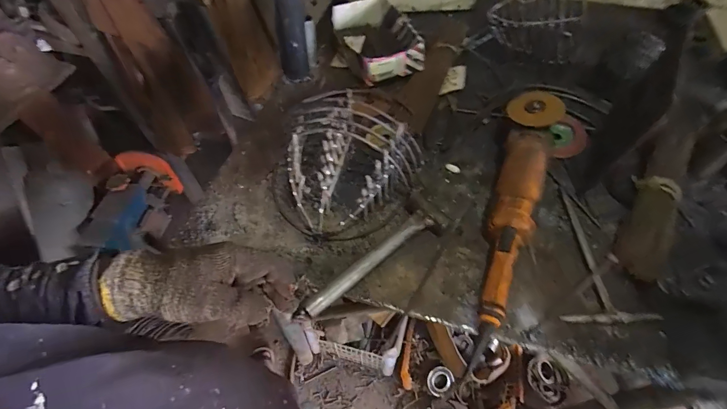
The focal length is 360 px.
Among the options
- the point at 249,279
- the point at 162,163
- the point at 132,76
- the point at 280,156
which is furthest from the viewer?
the point at 162,163

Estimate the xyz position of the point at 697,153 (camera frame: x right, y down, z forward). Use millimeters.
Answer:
(538, -82, 578)

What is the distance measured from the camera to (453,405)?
43.91 inches

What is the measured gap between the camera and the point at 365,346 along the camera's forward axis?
3.739 ft

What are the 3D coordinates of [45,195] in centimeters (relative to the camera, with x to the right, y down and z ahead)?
(-90.9, -2.5, 102.6)

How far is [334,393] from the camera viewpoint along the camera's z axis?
1.211m

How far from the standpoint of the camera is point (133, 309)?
325 millimetres

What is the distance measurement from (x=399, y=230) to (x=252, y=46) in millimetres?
996

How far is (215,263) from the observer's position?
33.6 centimetres

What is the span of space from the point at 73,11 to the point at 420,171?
93.1 cm

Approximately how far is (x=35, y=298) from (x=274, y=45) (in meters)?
1.101

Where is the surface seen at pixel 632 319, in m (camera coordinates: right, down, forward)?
(0.337, 0.144, 0.449)

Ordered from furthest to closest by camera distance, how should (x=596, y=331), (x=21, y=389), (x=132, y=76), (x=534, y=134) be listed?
(x=132, y=76)
(x=534, y=134)
(x=596, y=331)
(x=21, y=389)

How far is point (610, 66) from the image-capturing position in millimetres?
695

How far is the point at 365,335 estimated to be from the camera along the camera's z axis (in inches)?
46.35

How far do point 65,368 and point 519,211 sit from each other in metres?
0.482

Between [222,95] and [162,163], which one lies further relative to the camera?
[222,95]

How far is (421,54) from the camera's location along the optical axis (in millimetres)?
701

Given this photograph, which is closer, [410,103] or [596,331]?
[596,331]

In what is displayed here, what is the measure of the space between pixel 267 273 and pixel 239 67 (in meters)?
1.133

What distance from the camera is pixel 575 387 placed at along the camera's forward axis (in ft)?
3.797

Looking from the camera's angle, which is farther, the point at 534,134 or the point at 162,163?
the point at 162,163

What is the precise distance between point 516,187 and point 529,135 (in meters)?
0.106
